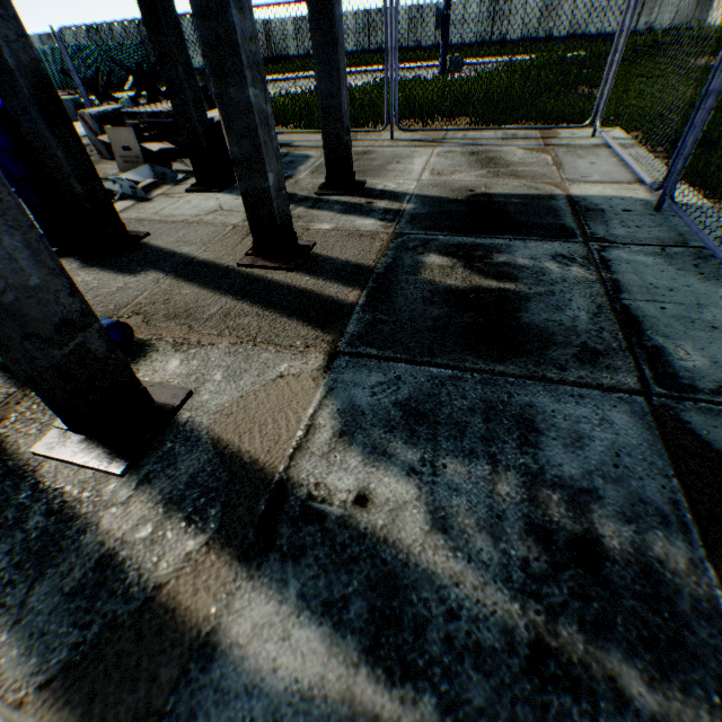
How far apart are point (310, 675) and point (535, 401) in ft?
5.51

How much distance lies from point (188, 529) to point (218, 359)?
1206mm

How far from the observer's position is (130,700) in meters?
1.22

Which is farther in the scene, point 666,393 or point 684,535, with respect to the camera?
point 666,393

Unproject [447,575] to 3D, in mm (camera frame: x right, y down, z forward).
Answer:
(345, 859, 1443)

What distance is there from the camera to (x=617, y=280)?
2982 millimetres

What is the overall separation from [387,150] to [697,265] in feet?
17.9

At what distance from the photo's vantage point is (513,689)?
1.18 m

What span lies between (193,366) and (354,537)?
1637mm

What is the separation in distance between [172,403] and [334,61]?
4.28 meters

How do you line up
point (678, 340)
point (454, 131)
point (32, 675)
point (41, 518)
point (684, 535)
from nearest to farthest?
point (32, 675) → point (684, 535) → point (41, 518) → point (678, 340) → point (454, 131)

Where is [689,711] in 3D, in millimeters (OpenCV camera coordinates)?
(1023, 1090, 1123)

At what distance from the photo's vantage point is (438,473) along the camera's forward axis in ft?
5.84

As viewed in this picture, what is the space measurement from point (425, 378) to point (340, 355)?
2.00 ft

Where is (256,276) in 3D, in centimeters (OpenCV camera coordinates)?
(-99, -79, 341)

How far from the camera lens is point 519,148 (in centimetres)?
635

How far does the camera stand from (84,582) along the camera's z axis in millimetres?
1507

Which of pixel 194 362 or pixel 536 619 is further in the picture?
pixel 194 362

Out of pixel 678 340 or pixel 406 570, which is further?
pixel 678 340

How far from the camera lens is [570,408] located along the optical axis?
2025 millimetres

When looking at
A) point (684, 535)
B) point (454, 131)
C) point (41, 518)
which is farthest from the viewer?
point (454, 131)

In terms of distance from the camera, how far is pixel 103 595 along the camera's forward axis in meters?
1.47

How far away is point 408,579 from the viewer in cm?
144
